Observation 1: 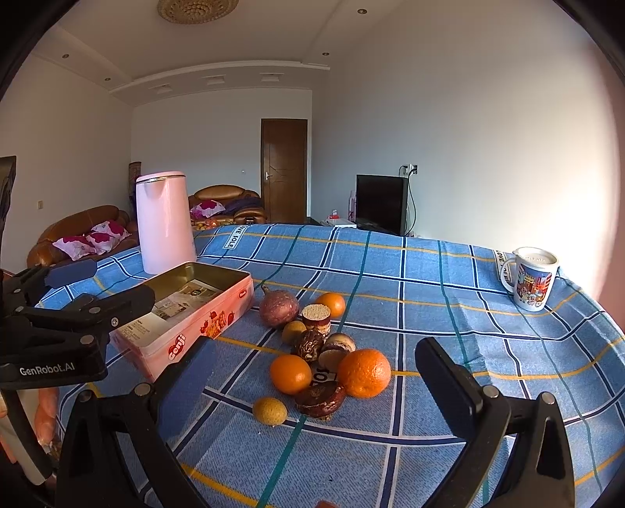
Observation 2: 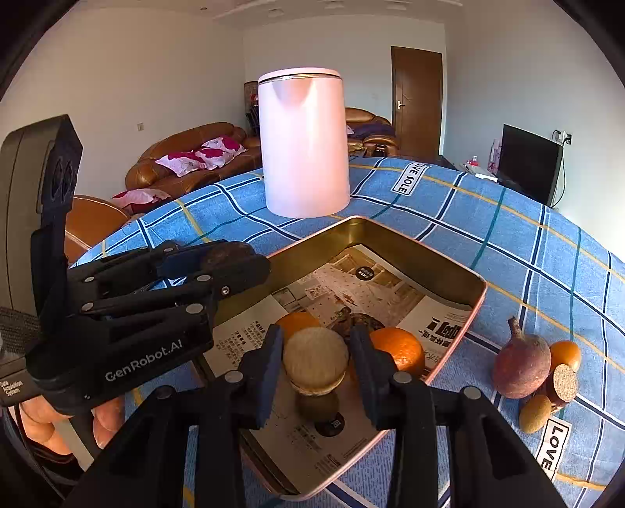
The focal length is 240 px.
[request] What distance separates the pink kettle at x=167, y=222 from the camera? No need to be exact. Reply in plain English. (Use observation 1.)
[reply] It's about 42cm away.
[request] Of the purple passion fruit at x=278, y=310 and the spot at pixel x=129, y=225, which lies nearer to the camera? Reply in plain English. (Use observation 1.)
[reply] That's the purple passion fruit at x=278, y=310.
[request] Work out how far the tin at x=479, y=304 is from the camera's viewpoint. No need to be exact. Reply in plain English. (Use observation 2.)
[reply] 14cm, roughly.
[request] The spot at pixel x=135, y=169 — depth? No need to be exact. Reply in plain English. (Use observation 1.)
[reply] It's roughly 327cm from the lens.
